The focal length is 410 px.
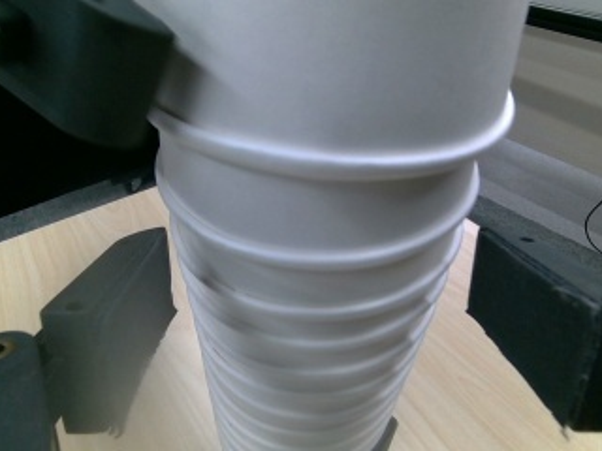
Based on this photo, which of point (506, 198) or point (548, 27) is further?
point (506, 198)

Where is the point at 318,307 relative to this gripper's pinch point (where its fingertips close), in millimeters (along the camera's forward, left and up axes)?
(-12, 0, -14)

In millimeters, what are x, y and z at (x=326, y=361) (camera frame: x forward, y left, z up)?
(119, -7, -40)

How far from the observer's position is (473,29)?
0.070 m

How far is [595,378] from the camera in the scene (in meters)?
0.067

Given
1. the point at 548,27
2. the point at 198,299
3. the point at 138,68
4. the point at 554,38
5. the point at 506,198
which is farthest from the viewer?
the point at 506,198

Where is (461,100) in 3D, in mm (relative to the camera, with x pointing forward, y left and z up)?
(78, -30, 23)

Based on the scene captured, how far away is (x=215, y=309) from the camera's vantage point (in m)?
0.112

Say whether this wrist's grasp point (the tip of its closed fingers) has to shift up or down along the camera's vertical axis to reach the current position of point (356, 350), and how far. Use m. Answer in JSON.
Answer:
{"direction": "down", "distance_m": 0.029}

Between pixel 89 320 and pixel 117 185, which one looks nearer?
pixel 89 320

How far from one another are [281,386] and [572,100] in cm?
148.0

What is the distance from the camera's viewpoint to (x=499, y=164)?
5.324ft

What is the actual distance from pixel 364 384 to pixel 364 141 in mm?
88

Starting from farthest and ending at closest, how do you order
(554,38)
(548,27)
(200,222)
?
1. (554,38)
2. (548,27)
3. (200,222)

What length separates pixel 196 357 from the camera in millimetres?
358

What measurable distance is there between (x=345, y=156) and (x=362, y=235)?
2.0cm

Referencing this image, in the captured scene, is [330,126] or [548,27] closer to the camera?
[330,126]

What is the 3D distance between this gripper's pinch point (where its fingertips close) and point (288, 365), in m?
0.037

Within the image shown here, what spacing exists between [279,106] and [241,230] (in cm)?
3.0

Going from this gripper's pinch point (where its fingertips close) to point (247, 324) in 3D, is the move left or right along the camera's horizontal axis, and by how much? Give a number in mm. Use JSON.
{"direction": "left", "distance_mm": 19}

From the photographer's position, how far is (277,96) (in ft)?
0.232

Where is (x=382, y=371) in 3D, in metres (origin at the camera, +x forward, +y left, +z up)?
(0.131, -0.026, -0.046)

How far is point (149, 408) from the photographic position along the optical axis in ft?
1.062

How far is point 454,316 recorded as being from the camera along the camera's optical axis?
0.398 metres

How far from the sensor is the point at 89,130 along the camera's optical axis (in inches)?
2.35

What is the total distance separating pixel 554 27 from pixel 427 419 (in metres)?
0.963

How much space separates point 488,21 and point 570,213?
1.656m
